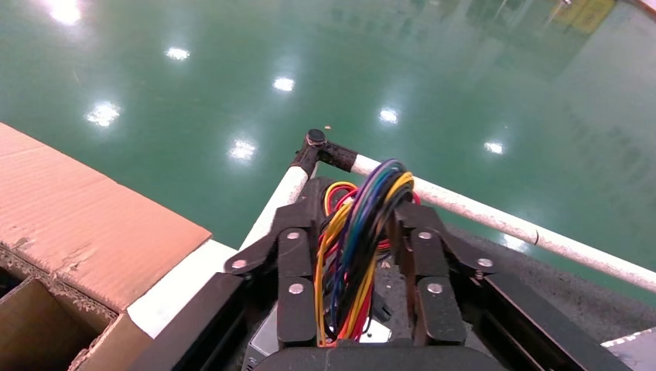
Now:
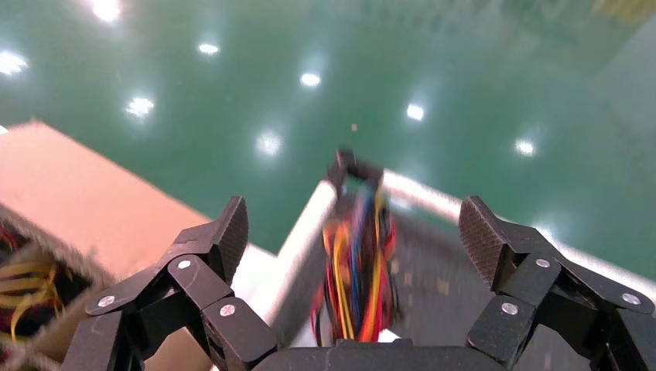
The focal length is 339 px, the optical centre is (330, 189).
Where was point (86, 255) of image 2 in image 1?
[13, 247]
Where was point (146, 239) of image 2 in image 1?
[91, 230]
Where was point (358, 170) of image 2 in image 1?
[330, 155]
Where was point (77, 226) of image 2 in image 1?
[6, 216]
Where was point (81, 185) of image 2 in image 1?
[15, 172]
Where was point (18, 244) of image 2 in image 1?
out of view
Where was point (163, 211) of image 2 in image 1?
[114, 201]
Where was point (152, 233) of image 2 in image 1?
[98, 223]
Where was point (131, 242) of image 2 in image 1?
[73, 233]
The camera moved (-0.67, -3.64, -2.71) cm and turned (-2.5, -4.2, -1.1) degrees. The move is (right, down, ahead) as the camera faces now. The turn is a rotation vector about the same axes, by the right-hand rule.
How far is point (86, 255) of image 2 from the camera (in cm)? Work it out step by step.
Same point in image 1: (13, 247)
Lens distortion: small
Without the rotation = (13, 247) rotated by (2.5, 4.2, 1.1) degrees = (57, 223)
Shift in y = 223 - 255 = -32 px
Pixels from centre = 223 - 189 = 34 px
Depth = (focal length · move down - pixels from centre · move ahead) / shift = (339 · (-3.64) - 34 · (-2.71)) / (-32) = (-1233.96 - (-92.14)) / (-32) = -1141.82 / (-32) = 35.7 cm
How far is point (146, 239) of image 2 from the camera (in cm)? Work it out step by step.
Same point in image 1: (91, 230)
Lens distortion: small
Without the rotation = (91, 230) rotated by (2.5, 4.2, 1.1) degrees = (127, 209)
Shift in y = 209 - 239 = -30 px
Pixels from centre = 209 - 189 = 20 px
Depth = (focal length · move down - pixels from centre · move ahead) / shift = (339 · (-3.64) - 20 · (-2.71)) / (-30) = (-1233.96 - (-54.2)) / (-30) = -1179.76 / (-30) = 39.3 cm
